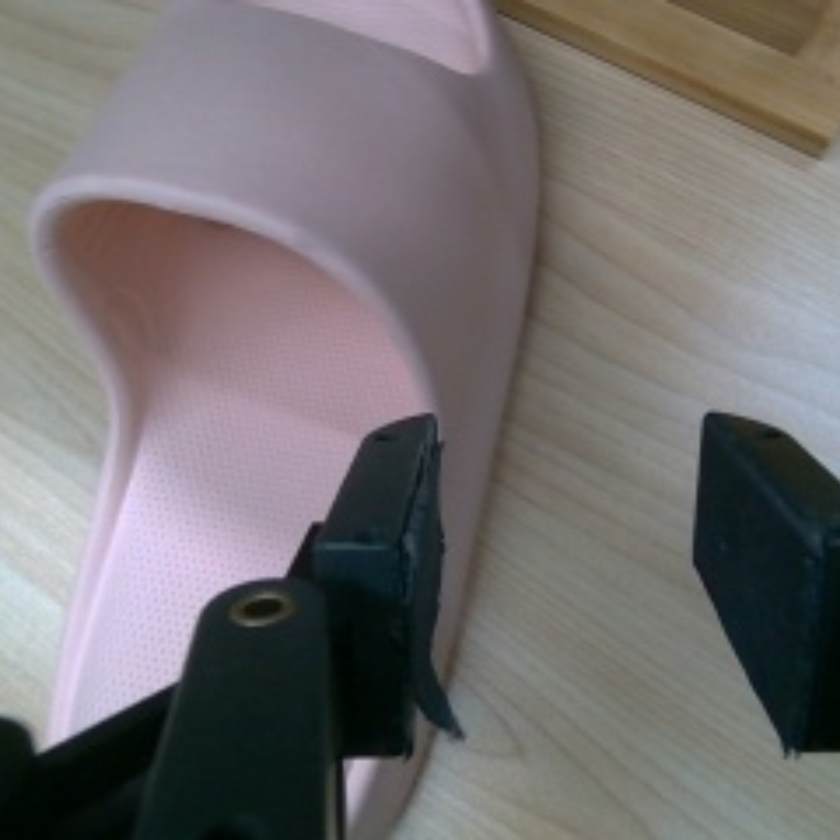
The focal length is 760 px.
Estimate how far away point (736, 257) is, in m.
0.217
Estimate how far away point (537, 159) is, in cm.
21.6
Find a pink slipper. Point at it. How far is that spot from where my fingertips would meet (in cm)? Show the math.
Where the fingertips would meet: pixel (566, 464), depth: about 11.2 cm
Pink slipper: pixel (288, 204), depth: about 14.0 cm
Ahead = object depth - fingertip depth = 14.0 - 11.2 = 2.8 cm
Right of the fingertips: about -4.9 cm
Down from the fingertips: about -4.6 cm
Straight-line distance = sqrt(ahead^2 + right^2 + down^2) = sqrt(2.8^2 + (-4.9)^2 + (-4.6)^2) = 7.3 cm
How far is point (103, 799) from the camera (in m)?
0.062
